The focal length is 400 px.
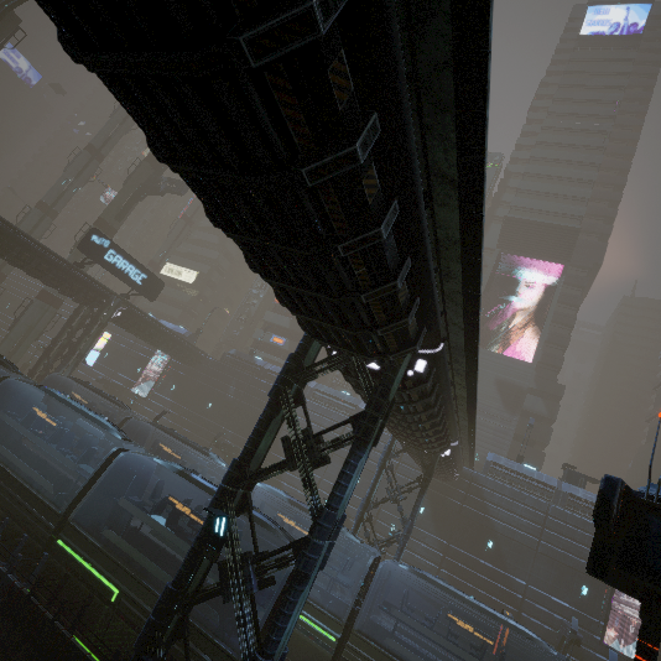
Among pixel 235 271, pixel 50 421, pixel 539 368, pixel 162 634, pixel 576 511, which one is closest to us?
pixel 162 634

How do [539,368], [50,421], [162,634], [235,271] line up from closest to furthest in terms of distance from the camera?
[162,634] < [50,421] < [539,368] < [235,271]

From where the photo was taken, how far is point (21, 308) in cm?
6123

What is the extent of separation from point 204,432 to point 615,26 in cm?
8194

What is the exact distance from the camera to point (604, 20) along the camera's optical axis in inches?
2343

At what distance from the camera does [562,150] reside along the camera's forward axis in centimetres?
5360

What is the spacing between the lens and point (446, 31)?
4202 millimetres

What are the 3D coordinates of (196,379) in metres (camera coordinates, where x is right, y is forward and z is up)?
(-15.09, 45.63, -5.57)

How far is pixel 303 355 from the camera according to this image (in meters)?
10.8

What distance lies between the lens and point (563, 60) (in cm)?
6905

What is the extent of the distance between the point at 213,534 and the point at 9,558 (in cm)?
921

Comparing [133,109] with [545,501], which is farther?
[545,501]

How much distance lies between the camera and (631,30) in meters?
57.8

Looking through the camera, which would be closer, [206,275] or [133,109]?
[133,109]

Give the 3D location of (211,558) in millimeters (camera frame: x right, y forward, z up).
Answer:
(-2647, 8898, -5098)

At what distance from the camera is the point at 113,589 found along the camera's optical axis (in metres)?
12.4

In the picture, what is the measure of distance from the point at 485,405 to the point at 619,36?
60616 millimetres

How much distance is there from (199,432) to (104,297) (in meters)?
16.4

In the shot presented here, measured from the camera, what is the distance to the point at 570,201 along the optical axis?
49788 millimetres

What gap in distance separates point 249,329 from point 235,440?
2406cm

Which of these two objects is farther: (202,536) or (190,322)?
(190,322)

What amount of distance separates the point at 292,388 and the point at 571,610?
2980cm

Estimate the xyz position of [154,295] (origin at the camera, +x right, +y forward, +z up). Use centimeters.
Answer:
(-1526, 3544, 303)
